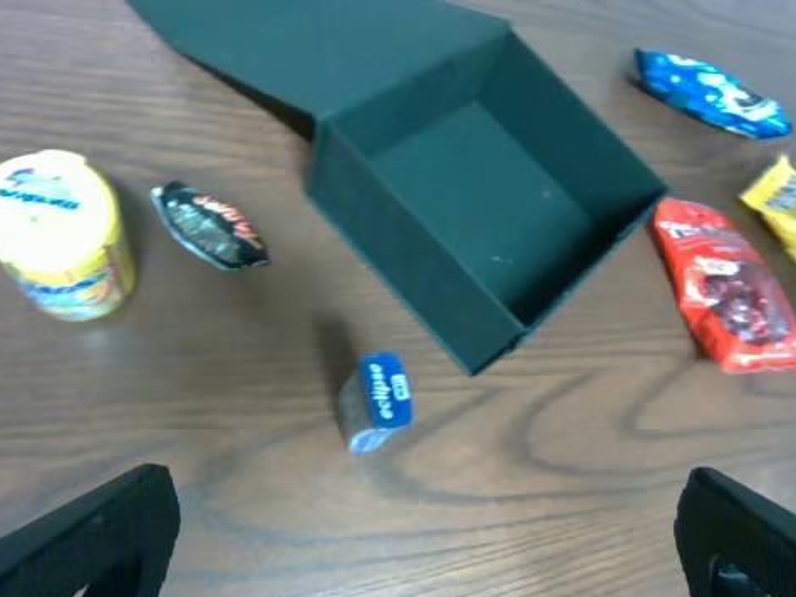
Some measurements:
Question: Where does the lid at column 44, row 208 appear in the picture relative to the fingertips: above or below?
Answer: above

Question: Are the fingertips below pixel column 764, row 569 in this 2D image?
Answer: no

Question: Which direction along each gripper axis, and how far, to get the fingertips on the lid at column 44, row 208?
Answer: 17.0 cm to the left / 0.3 cm up / 16.5 cm forward

